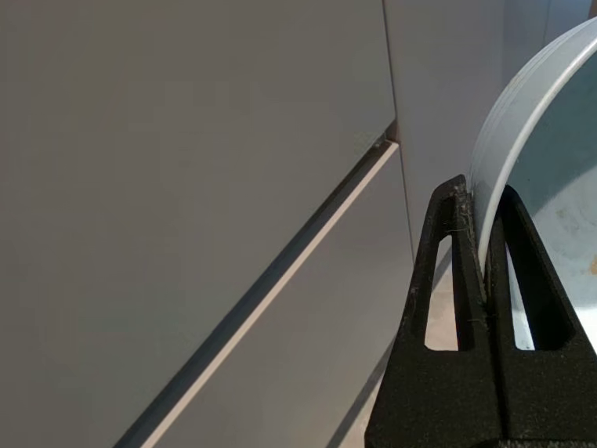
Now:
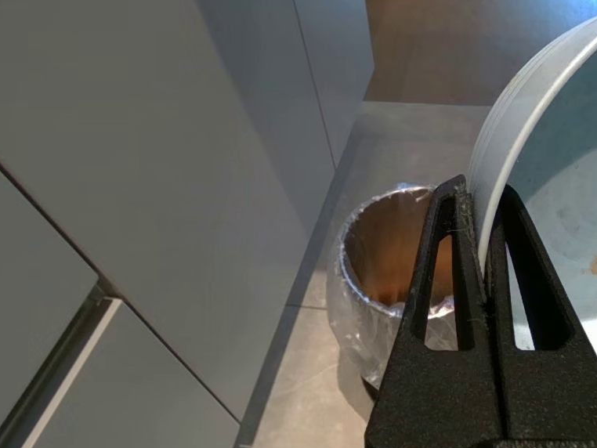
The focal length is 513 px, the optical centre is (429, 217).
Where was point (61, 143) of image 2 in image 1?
[416, 3]
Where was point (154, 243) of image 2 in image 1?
[429, 111]
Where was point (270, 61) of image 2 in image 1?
out of view
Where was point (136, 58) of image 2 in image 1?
out of view
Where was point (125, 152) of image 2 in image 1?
[440, 27]
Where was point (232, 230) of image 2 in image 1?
[466, 128]
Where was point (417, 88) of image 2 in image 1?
out of view
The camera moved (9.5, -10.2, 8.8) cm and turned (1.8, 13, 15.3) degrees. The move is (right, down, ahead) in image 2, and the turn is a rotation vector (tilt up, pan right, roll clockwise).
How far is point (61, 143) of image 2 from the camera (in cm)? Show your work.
In image 1: (416, 3)
Lens distortion: small
Corrected for the turn = (416, 3) rotated by (-1.8, -13, -15.3) degrees = (242, 40)
Shift in x = 242 - 61 = 181 px
Pixels from centre = 242 - 429 = -187 px
Depth = (focal length · move right - pixels from centre · move ahead) / shift = (513 · 9.5 - (-187) · 8.8) / 181 = (4873.5 - (-1645.6)) / 181 = 6519.1 / 181 = 36.0 cm
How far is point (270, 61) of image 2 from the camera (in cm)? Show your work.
In image 1: out of view, so can't triangulate
Depth by eye ≈ 64.8 cm
